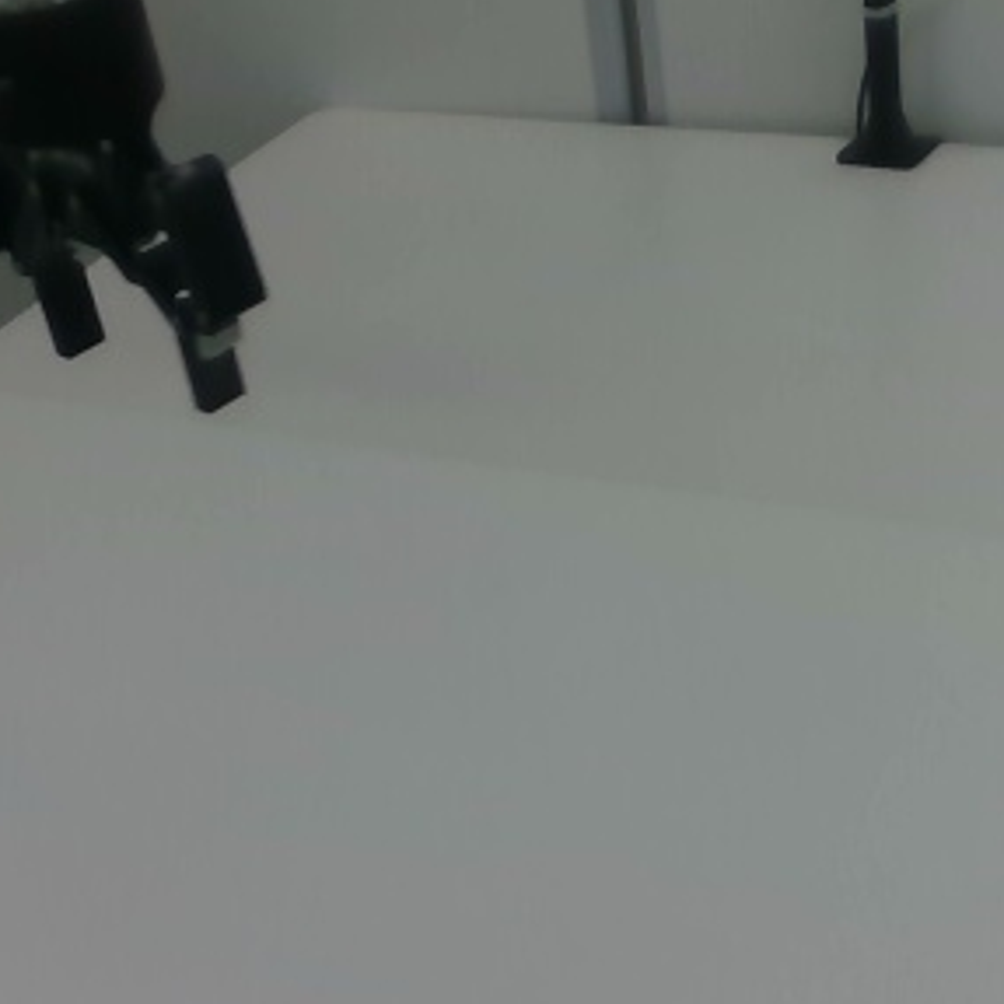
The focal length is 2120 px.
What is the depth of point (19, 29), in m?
0.747
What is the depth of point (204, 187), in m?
0.771
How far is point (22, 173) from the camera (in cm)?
82.5
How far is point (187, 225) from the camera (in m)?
0.768
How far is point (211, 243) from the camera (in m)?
0.777
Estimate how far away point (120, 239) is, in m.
0.794
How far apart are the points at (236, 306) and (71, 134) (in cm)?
8.4
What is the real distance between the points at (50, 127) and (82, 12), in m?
0.042
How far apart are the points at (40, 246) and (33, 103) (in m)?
0.095
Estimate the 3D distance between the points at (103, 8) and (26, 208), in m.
0.103
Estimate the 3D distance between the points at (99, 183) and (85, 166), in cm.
0.8
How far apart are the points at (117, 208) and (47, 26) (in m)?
0.074
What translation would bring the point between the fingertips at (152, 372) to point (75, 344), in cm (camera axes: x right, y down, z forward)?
-3.6, -1.4, 2.1
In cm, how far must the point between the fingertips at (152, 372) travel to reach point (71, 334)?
4.5
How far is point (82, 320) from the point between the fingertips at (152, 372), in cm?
4.6
